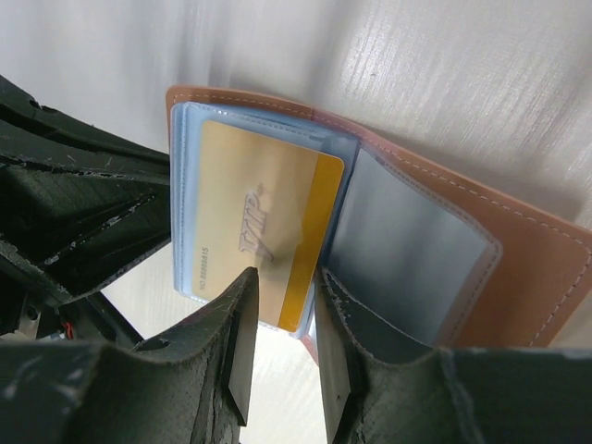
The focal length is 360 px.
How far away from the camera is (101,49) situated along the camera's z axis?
21.1 cm

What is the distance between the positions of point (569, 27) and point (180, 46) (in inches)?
5.97

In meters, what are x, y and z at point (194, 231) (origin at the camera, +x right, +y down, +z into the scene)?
(-0.043, 0.003, 0.154)

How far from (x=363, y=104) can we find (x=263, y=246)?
0.218 feet

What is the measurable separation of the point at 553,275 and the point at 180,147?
0.131m

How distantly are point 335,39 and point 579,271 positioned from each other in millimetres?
104

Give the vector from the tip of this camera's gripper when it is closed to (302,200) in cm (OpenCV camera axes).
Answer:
(0.6, -2.9, -1.5)

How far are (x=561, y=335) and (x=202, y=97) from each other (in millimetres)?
143

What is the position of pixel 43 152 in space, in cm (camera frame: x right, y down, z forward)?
(-8.5, -2.4, 12.0)

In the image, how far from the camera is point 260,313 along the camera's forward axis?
0.161 meters

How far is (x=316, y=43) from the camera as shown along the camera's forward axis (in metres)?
0.129

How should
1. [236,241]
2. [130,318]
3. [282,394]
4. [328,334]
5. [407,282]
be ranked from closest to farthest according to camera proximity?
[328,334] → [407,282] → [236,241] → [282,394] → [130,318]

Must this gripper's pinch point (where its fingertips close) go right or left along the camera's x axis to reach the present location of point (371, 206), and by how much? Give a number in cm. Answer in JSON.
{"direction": "right", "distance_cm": 2.9}

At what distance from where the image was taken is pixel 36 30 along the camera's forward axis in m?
0.253

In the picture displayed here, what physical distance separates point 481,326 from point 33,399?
11.7 cm

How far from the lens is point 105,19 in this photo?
7.88 inches

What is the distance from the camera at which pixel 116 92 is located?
0.214 meters

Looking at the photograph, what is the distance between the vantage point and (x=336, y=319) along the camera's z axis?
9.1 cm

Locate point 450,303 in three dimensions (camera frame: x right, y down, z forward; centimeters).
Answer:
(4.6, 2.4, 10.9)

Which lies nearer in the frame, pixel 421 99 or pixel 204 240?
pixel 421 99

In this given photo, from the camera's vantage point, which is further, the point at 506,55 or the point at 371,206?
the point at 371,206

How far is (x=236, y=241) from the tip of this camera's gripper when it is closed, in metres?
0.025

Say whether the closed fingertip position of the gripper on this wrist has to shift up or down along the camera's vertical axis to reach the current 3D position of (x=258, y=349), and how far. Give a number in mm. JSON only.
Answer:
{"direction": "down", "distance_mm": 48}

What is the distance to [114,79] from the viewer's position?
212 mm

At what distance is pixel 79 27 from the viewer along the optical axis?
0.219 metres

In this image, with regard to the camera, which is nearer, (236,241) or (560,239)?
(560,239)

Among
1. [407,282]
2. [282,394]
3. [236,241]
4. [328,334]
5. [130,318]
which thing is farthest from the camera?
[130,318]
